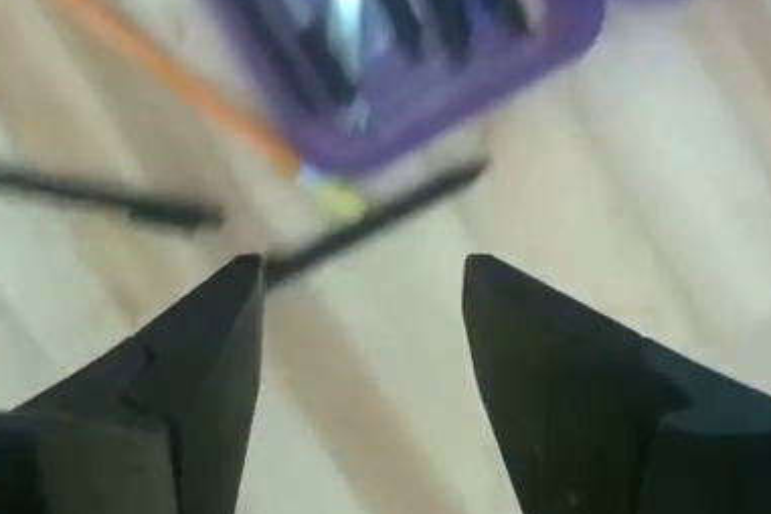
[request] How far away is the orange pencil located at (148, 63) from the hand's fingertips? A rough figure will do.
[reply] 21 centimeters from the fingertips.
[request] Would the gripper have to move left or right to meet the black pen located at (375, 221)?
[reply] My answer: right.
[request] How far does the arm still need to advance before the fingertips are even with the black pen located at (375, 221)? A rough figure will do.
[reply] Looks like 17 centimeters.
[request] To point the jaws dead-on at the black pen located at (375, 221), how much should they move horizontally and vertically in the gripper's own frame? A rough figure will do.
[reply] You'd move 2 centimeters right and 7 centimeters down.
